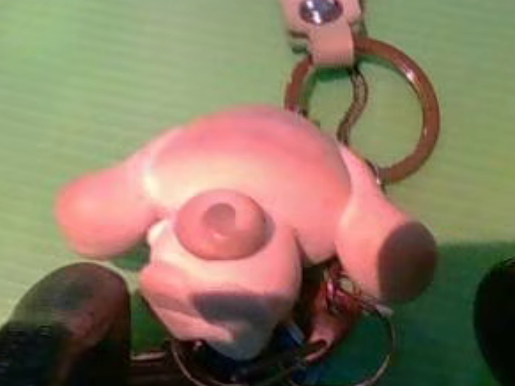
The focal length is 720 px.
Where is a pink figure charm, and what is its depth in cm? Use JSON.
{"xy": [238, 223], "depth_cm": 9.2}
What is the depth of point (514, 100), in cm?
11.9
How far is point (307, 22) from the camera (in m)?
0.120
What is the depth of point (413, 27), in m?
0.125
